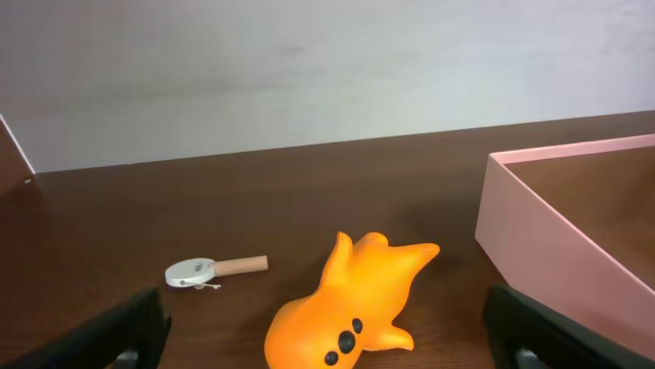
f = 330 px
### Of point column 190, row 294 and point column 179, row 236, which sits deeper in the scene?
point column 179, row 236

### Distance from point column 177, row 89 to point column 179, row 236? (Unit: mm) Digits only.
279

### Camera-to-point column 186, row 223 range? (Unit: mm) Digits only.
437

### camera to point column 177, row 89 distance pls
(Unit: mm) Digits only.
563

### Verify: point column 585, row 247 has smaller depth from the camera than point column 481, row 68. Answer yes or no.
Yes.

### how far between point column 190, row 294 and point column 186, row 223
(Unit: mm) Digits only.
133

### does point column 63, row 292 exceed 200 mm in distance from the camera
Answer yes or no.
Yes.

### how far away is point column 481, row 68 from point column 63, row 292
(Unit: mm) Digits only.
663

